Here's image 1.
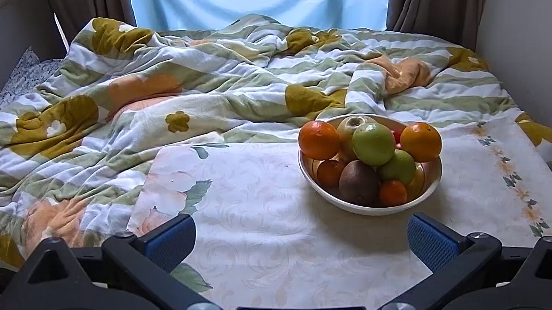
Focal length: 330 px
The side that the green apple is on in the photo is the right.
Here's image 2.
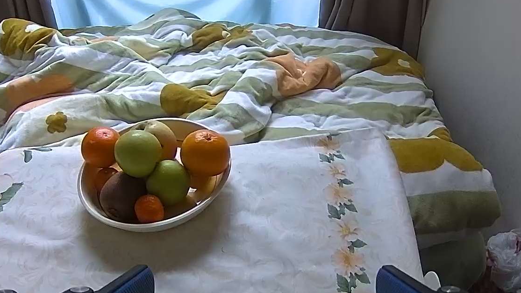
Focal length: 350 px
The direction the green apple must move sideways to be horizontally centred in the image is right.
